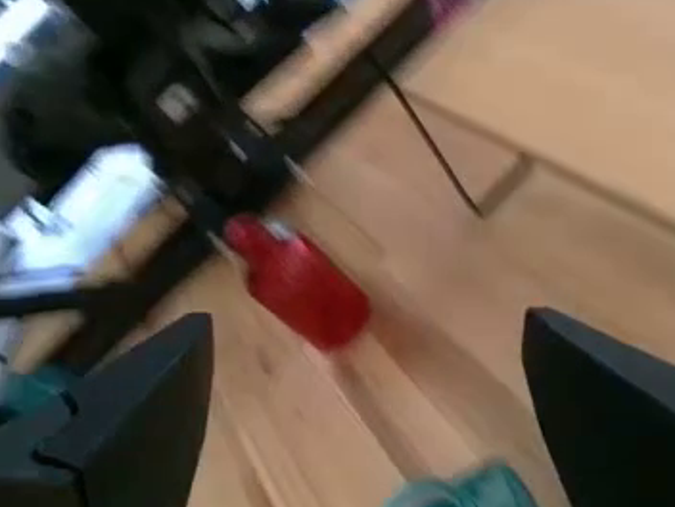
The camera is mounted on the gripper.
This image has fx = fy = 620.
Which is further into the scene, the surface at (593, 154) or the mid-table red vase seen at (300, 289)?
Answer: the mid-table red vase seen at (300, 289)
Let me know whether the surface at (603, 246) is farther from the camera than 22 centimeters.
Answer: yes
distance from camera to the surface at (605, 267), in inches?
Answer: 16.1 inches
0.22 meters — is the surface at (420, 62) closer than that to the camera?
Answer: no
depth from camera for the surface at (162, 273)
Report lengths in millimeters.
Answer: 639 millimeters
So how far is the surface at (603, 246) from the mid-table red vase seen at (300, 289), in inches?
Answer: 8.1 inches
